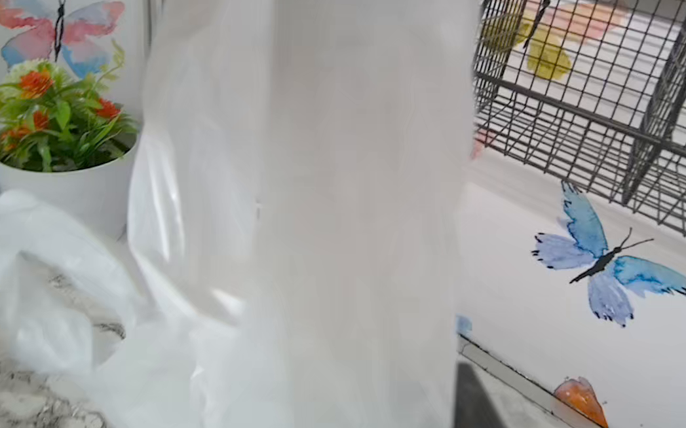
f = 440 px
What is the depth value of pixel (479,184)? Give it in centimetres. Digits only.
45.3
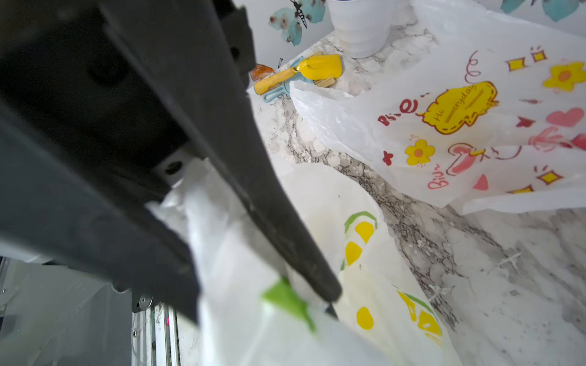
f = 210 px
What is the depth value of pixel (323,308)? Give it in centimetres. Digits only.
7.4
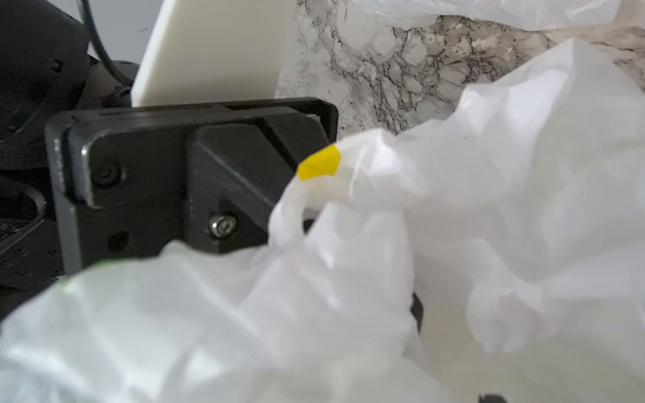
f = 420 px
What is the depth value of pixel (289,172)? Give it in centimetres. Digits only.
12.2
